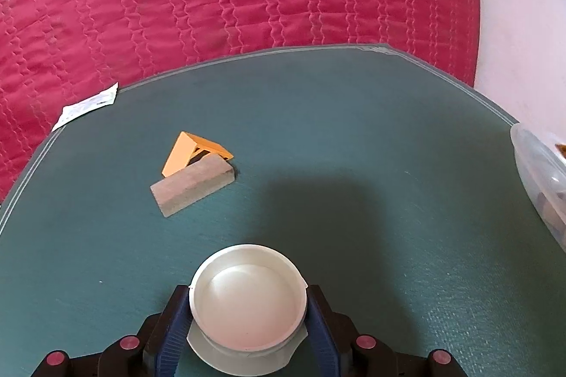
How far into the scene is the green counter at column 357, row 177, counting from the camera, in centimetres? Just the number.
18.8
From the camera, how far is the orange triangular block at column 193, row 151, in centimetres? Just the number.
19.6
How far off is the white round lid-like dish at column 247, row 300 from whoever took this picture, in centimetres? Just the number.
11.1
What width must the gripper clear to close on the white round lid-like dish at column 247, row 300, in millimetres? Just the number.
47
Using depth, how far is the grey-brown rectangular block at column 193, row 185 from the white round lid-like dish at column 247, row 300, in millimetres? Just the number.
101
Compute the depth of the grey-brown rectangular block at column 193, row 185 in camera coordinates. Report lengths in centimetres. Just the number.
18.3
